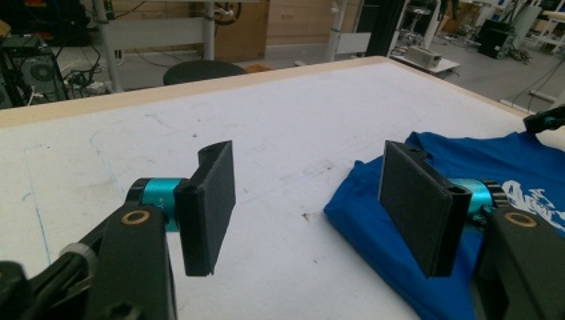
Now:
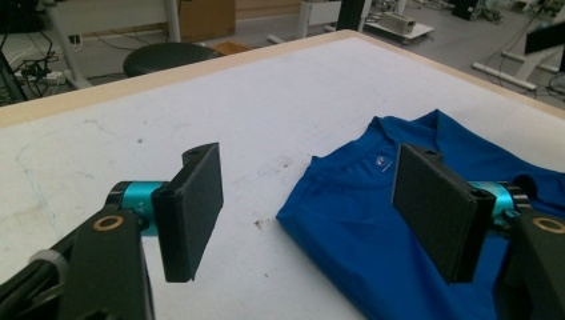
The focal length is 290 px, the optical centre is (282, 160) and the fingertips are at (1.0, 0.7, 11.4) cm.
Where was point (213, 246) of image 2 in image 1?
[265, 230]
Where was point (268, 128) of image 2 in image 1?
[311, 135]
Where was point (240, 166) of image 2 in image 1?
[286, 164]
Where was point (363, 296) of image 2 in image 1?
[410, 287]
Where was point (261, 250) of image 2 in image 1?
[310, 238]
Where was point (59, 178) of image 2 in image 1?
[126, 160]
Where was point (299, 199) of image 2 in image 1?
[344, 197]
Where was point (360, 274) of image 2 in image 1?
[409, 265]
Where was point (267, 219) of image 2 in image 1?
[313, 212]
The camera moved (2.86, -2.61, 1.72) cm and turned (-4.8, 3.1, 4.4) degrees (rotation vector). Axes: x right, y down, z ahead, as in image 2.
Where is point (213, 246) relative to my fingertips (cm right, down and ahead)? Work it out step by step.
Match in image 1: (265, 230)
Lens distortion: small
Without the rotation = (265, 230) rotated by (4.8, -3.1, -4.4) degrees = (254, 207)
Parallax in x = 254 − 213 = 41 px
Pixels from centre = 254 − 282 = -28 px
Depth = (focal length × move right − pixels from centre × move ahead) / parallax = (290 × 2.86 − (-28) × 1.72) / 41 = (829.4 − (-48.16)) / 41 = 877.56 / 41 = 21.4 cm
Right of the camera = (x − centre x) × depth / focal length = (213 − 282) × 21.4 / 290 = -5.1 cm
Down from the camera = (y − centre y) × depth / focal length = (246 − 160) × 21.4 / 290 = 6.3 cm
From the fingertips = (right, down, depth) − fingertips = (-5.1, 6.3, 21.4) − (1.0, 0.7, 11.4) = (-6.1, 5.6, 10.0) cm
If I closed now, would that point be between the fingertips? no
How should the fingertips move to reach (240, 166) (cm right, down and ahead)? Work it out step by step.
Match in image 1: (286, 164)
Lens distortion: small
Without the rotation = (286, 164) rotated by (4.8, -3.1, -4.4) degrees = (270, 140)
Parallax in x = 270 − 240 = 30 px
Pixels from centre = 270 − 282 = -12 px
Depth = (focal length × move right − pixels from centre × move ahead) / parallax = (290 × 2.86 − (-12) × 1.72) / 30 = (829.4 − (-20.64)) / 30 = 850.04 / 30 = 28.3 cm
Right of the camera = (x − centre x) × depth / focal length = (240 − 282) × 28.3 / 290 = -4.1 cm
Down from the camera = (y − centre y) × depth / focal length = (166 − 160) × 28.3 / 290 = 0.6 cm
From the fingertips = (right, down, depth) − fingertips = (-4.1, 0.6, 28.3) − (1.0, 0.7, 11.4) = (-5.1, -0.1, 16.9) cm
If I closed now, would that point be between the fingertips? no
